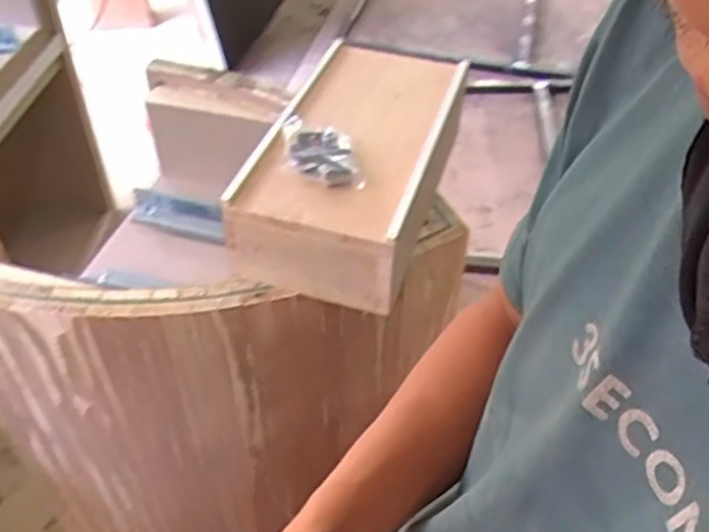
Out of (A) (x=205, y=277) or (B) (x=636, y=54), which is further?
(A) (x=205, y=277)

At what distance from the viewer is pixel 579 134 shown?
316 millimetres

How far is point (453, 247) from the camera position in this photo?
91.3 cm

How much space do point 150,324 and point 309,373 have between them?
247 millimetres

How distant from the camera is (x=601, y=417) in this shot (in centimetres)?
25.9

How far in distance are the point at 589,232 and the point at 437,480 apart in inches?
8.60

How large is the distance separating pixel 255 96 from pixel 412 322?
46.4 centimetres

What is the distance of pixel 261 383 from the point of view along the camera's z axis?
3.111 feet

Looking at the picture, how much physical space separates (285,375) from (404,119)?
0.381 metres

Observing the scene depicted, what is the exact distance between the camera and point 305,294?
0.841m

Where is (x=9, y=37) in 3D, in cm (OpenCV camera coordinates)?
(-88.1, -58.4, 176.9)

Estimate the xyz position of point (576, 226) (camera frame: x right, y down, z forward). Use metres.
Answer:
(0.092, -0.016, 0.288)

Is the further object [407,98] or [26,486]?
[26,486]

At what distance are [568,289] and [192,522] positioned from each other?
1.081 meters

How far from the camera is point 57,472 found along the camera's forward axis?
1.170 meters

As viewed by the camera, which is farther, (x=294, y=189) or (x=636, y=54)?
(x=294, y=189)

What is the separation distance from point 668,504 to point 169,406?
82.2 centimetres

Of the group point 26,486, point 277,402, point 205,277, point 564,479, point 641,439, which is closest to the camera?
point 641,439

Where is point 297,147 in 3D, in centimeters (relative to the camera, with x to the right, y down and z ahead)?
(-6.5, -13.7, 80.0)

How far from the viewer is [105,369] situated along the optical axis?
2.969 feet

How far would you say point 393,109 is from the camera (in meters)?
0.910

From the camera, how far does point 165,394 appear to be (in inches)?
37.18

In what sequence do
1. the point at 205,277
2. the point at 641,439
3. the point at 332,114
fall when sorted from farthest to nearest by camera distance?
the point at 205,277 → the point at 332,114 → the point at 641,439
